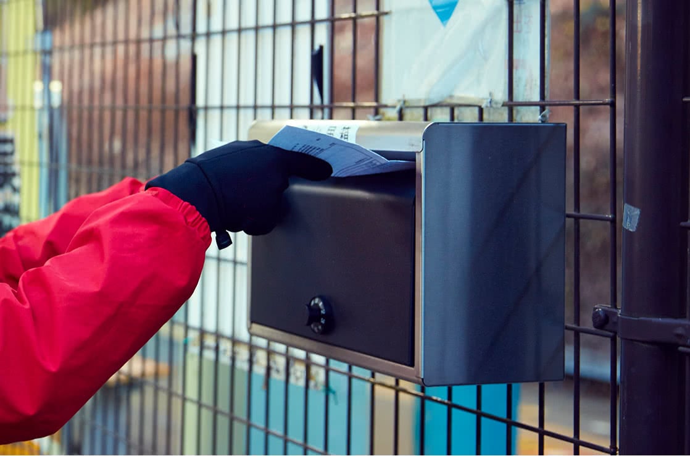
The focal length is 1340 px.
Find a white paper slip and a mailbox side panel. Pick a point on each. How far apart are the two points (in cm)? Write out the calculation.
White paper slip: at (336, 152), depth: about 128.5 cm
Mailbox side panel: at (493, 252), depth: about 130.8 cm
Difference in the image plane: about 18.1 cm
Depth difference = 130.8 - 128.5 = 2.3 cm
Straight-line distance = sqrt(difference in the image plane^2 + depth difference^2) = sqrt(18.1^2 + 2.3^2) = 18.2 cm
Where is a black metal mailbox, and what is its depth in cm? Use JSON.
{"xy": [425, 256], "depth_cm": 127.4}
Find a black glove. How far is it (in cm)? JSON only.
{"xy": [240, 185], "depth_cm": 131.0}
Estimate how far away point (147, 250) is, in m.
1.246
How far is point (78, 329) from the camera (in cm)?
122.9
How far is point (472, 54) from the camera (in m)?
1.472
